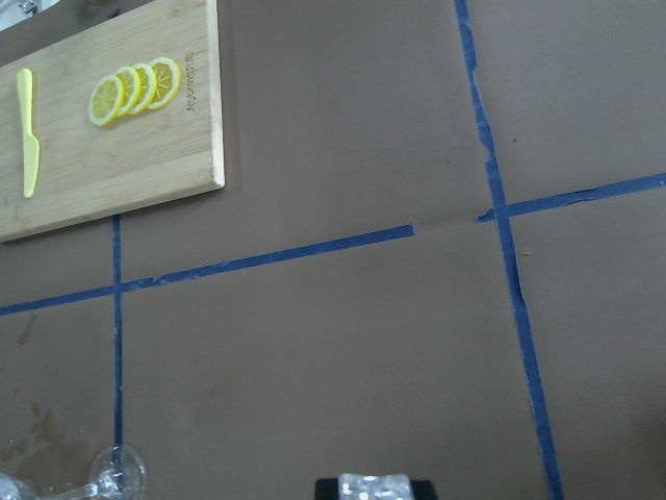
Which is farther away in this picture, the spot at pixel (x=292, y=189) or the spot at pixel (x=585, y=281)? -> The spot at pixel (x=292, y=189)
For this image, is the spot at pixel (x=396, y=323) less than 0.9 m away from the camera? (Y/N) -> Y
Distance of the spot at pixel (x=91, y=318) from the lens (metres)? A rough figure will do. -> 0.52 m
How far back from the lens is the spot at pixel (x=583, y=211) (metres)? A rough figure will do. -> 0.37 m
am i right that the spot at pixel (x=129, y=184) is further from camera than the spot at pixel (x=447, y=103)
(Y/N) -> Y
